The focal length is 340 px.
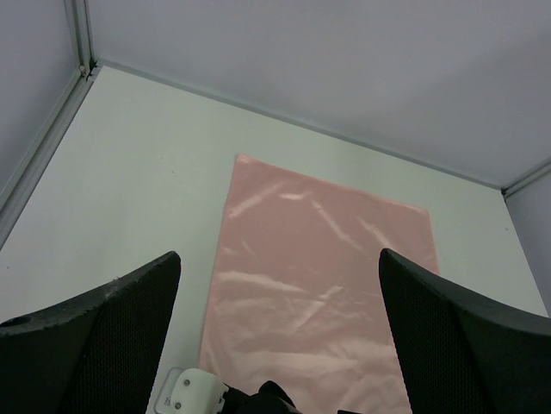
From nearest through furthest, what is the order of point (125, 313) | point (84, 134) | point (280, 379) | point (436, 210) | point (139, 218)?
point (125, 313) < point (280, 379) < point (139, 218) < point (84, 134) < point (436, 210)

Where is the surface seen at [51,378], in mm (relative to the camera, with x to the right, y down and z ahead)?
(-46, 34, 67)

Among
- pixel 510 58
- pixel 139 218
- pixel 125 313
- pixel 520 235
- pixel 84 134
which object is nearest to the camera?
pixel 125 313

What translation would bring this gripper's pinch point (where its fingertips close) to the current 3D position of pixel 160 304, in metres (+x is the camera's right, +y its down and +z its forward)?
(-0.043, 0.017, -0.025)

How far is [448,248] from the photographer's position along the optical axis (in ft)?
2.600

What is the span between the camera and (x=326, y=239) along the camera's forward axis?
26.81 inches

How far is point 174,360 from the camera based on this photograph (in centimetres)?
48.1

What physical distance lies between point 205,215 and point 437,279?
1.794 feet

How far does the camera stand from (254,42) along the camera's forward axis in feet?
2.258

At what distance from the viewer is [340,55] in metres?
0.703

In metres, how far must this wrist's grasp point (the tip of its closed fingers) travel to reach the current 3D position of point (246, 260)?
0.459

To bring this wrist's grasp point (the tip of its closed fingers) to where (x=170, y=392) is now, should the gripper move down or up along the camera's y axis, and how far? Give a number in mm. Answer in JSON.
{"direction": "down", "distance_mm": 153}

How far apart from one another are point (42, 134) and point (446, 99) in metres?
0.849

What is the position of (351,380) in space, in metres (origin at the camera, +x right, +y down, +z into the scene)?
(0.118, 0.284, 0.555)

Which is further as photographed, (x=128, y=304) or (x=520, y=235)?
(x=520, y=235)

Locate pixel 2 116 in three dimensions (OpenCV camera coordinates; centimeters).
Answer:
(-42.4, -14.1, 50.9)

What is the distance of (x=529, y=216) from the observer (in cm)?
96.0

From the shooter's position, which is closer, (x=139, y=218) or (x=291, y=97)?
(x=139, y=218)

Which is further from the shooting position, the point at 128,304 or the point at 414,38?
the point at 414,38

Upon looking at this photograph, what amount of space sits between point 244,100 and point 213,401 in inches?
25.82

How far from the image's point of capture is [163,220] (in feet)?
1.921

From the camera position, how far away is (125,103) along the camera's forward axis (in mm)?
690

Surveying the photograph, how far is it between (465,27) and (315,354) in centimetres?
66.4

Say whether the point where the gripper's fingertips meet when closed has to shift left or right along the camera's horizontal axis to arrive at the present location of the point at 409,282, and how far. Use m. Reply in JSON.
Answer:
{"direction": "right", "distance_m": 0.045}

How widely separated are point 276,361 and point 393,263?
1.501ft

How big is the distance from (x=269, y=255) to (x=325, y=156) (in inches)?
12.12

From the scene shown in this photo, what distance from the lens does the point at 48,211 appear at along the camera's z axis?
528mm
